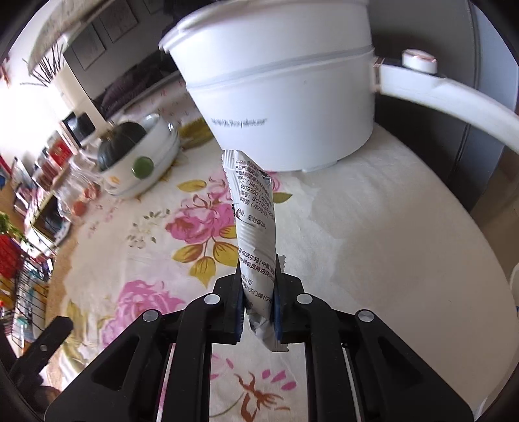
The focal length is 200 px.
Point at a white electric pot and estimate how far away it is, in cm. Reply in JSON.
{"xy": [279, 84], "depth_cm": 14.0}
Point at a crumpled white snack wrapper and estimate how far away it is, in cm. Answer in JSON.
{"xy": [255, 224], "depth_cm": 8.7}
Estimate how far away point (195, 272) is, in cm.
19.0
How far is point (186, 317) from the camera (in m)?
0.07
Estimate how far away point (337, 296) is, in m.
0.14
